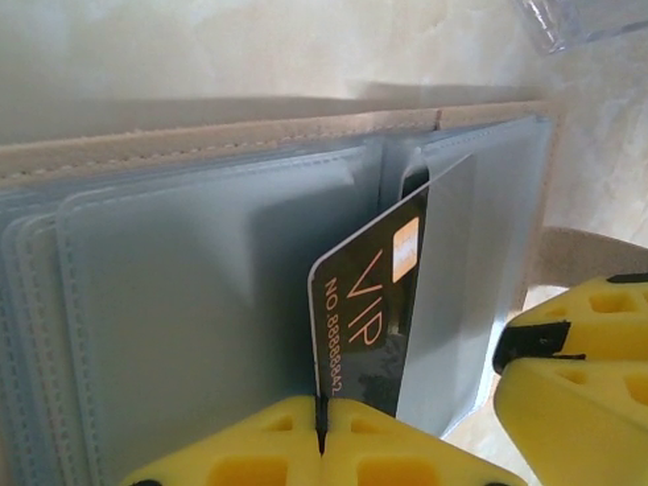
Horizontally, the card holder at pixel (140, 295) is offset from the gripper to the left.
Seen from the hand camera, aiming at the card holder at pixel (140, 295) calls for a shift up.
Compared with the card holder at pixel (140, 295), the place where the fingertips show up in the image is lower.
